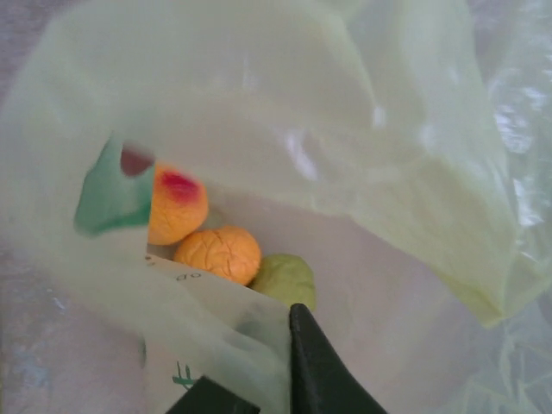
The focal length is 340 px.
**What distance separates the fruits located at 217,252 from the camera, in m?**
0.257

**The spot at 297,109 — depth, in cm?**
38.4

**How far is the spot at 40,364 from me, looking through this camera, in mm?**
217

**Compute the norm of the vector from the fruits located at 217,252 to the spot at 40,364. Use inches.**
5.3

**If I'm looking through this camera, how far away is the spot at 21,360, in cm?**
21.2

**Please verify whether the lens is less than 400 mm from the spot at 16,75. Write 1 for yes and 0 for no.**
1

